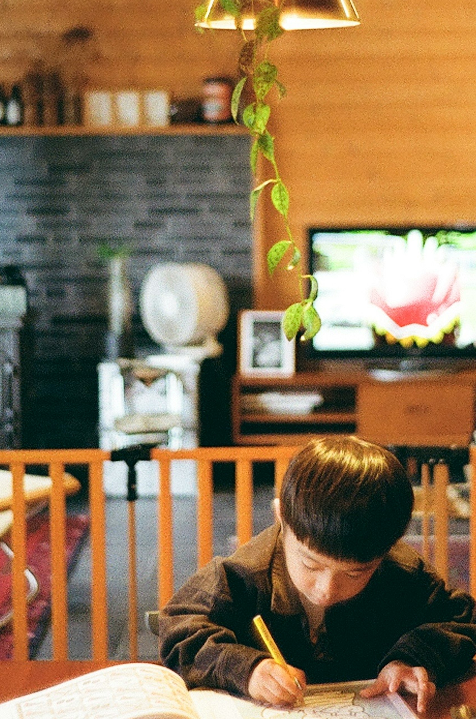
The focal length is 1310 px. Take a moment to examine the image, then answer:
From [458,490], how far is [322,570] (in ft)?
13.2

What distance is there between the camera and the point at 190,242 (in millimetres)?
6801

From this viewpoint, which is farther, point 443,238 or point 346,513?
point 443,238

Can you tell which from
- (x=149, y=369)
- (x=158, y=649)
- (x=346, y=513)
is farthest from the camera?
(x=149, y=369)

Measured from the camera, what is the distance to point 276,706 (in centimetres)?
195

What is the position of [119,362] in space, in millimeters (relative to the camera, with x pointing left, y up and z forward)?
(567, -12, 6292)

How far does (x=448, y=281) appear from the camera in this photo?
6.61 metres

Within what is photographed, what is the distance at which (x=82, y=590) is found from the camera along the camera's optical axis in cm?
530

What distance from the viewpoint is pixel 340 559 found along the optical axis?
1944 mm

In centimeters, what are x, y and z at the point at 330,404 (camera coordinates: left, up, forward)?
(-48, -23, 676)

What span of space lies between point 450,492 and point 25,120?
285cm

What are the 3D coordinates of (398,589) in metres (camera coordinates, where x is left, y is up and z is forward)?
(-0.27, -0.38, 2.20)

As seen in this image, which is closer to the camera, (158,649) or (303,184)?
(158,649)

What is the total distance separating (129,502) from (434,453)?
0.79 metres

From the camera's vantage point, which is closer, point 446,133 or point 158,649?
point 158,649

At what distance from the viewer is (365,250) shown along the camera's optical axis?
6.62m

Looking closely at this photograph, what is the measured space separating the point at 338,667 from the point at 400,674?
0.68 ft

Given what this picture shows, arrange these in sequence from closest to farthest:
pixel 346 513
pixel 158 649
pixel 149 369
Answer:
1. pixel 346 513
2. pixel 158 649
3. pixel 149 369

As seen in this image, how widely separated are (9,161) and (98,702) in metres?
5.21

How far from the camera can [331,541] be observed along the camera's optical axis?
1.93 metres

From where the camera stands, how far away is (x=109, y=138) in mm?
6733

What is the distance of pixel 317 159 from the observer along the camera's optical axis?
269 inches

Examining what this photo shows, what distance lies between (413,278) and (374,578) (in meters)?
4.53
